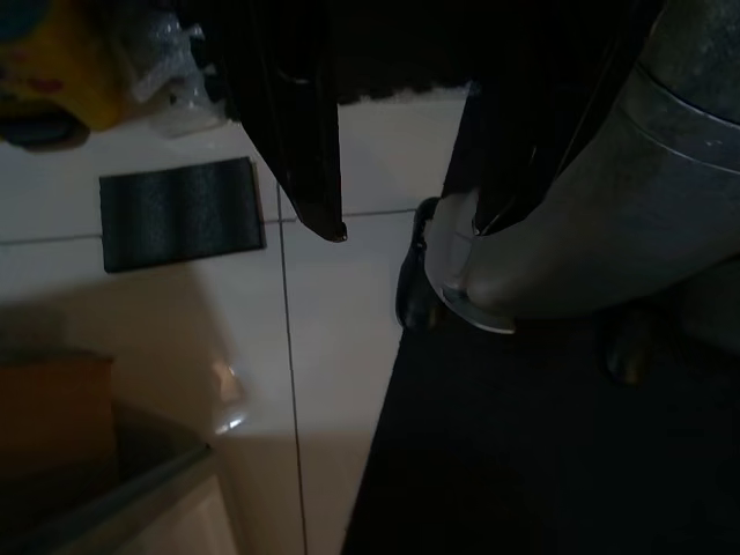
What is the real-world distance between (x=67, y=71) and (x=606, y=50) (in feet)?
2.28

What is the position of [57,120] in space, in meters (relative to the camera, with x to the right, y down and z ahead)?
(-0.444, -0.237, 0.647)

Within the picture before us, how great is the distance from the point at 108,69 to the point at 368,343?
531 millimetres

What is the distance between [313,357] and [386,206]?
0.815 feet

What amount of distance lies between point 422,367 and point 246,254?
0.30 metres

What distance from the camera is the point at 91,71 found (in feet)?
1.98

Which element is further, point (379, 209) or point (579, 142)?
point (379, 209)

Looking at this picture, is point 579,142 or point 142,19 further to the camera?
point 142,19

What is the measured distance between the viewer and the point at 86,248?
0.67 metres

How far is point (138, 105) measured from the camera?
0.69 meters

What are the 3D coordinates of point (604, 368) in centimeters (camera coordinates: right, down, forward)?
(34.1, 11.8, 65.9)

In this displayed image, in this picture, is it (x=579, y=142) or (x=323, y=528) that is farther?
(x=323, y=528)

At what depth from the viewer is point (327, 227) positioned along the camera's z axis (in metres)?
0.10

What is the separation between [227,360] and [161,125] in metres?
0.36

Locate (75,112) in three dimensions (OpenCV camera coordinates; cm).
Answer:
(-41.5, -24.7, 64.3)

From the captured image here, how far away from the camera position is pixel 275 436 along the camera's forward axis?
0.65m

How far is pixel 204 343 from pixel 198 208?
19.9 cm

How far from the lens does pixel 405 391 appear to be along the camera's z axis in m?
0.65

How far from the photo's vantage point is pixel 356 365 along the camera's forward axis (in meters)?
0.66

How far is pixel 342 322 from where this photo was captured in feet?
2.19

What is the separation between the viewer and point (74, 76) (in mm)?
582
